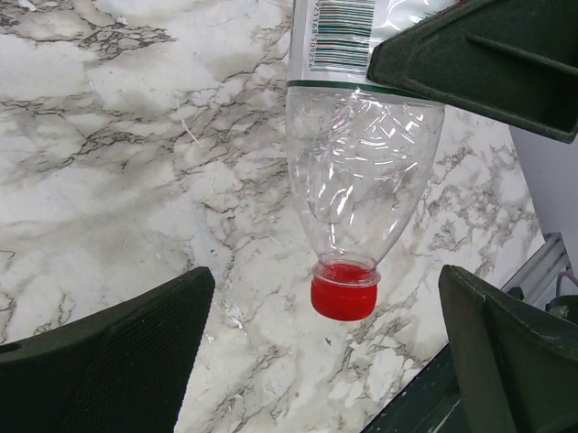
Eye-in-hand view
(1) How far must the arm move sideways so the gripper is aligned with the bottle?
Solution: right: 1.5 centimetres
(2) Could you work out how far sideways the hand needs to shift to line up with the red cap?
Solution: right: 0.8 centimetres
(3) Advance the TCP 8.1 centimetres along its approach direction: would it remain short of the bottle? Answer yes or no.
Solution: no
